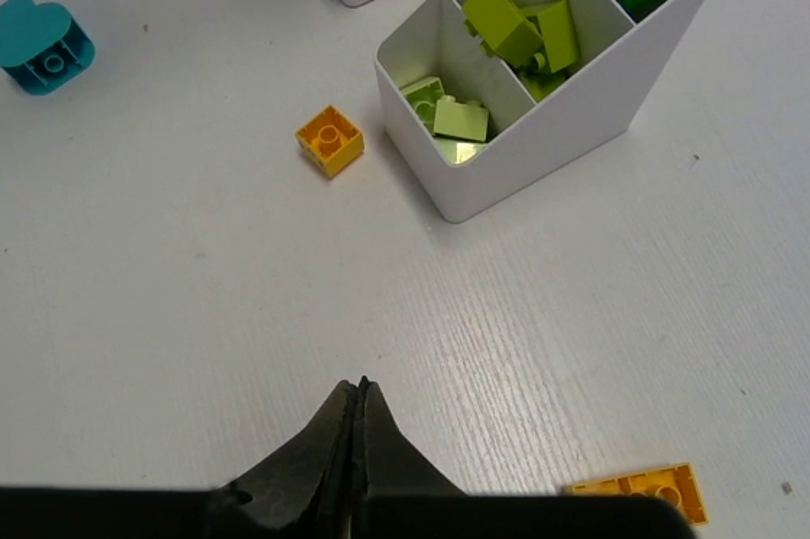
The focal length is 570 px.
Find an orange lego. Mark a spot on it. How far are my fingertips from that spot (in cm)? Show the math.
Where the fingertips would meet: pixel (358, 395), depth ≈ 14.9 cm
Orange lego: pixel (331, 142), depth ≈ 36.6 cm
Ahead = object depth − fingertip depth = 36.6 − 14.9 = 21.7 cm
Right of the fingertips ≈ -2.6 cm
Down from the fingertips ≈ -14.0 cm
Straight-line distance = √(ahead² + right² + down²) = √(21.7² + (-2.6)² + (-14.0)²) = 26.0 cm
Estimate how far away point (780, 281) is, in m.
0.34
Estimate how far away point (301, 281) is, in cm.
36.6
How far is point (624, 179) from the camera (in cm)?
36.5
